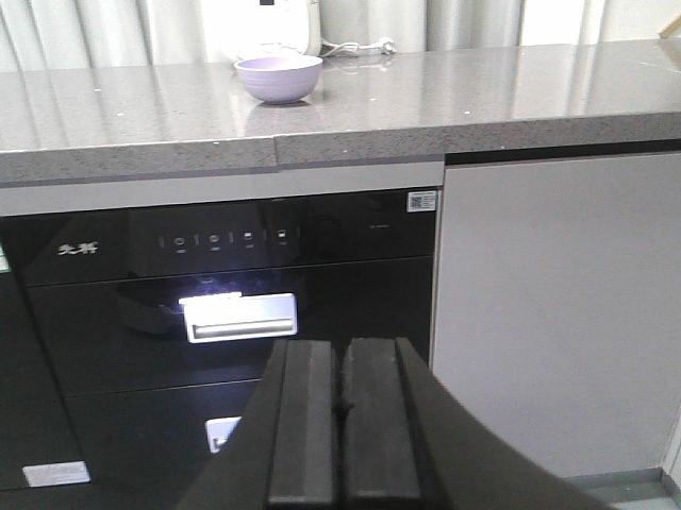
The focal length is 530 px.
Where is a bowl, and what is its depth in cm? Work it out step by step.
Pixel: (278, 80)
Opposite edges: (241, 79), (317, 79)
Size in pixels = 317 - 241 = 76 px
True size ~ 11.4 cm
Distance from the camera = focal length * true size / size in pixels = 530 * 11.4 / 76 = 79.5 cm
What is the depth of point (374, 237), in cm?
75.7
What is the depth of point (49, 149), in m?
0.655
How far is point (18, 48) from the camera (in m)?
1.192
